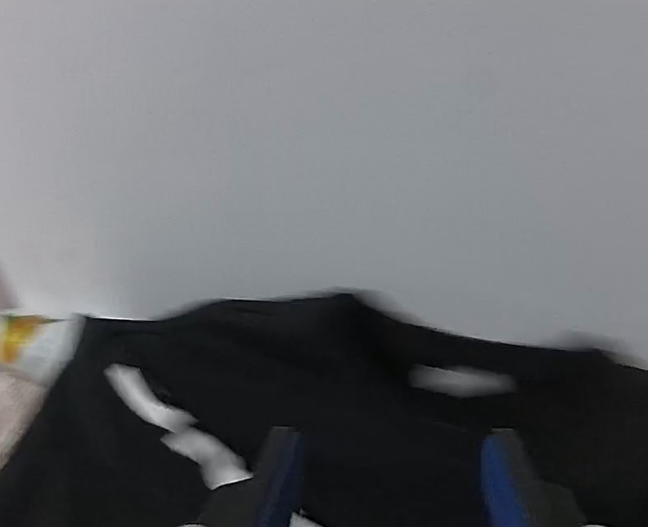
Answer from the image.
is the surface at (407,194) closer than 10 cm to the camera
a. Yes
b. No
b.
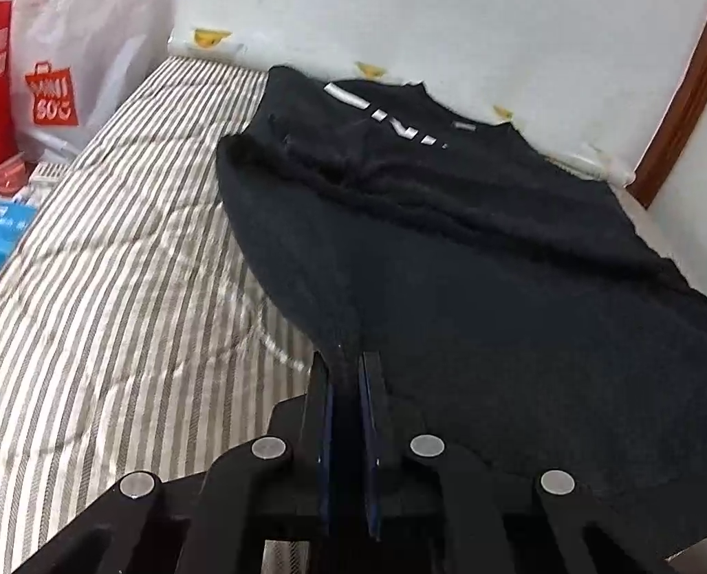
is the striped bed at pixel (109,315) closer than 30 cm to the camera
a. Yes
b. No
a.
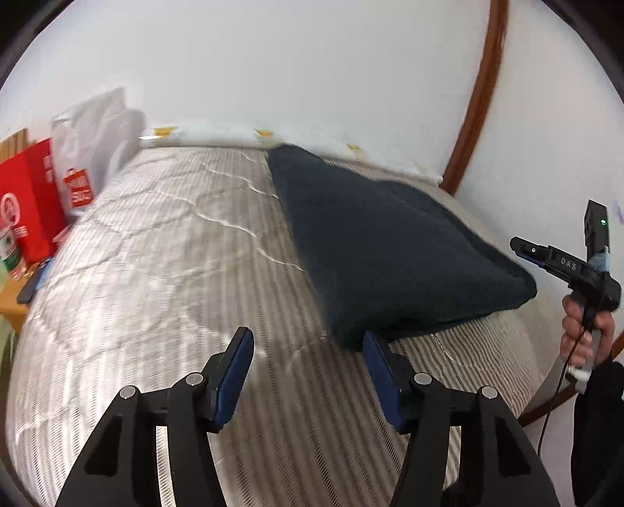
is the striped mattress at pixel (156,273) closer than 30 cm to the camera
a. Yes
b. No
a.
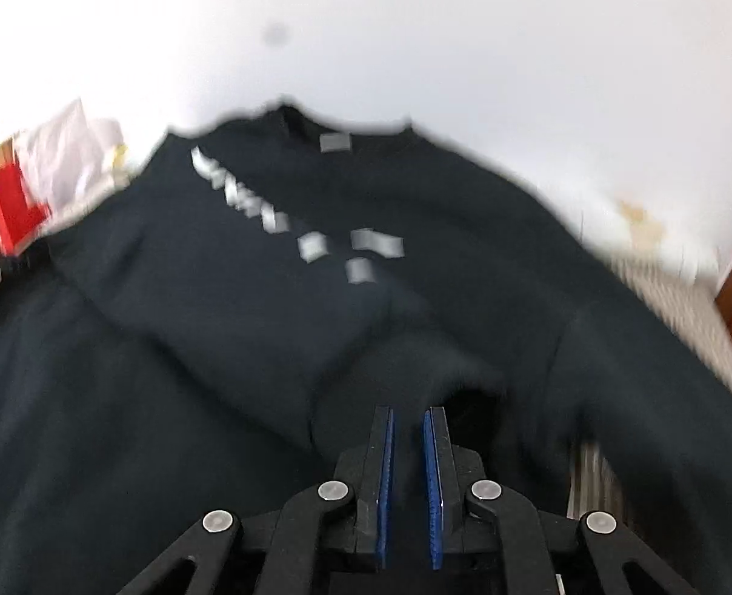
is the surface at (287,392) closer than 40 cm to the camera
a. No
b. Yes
b.
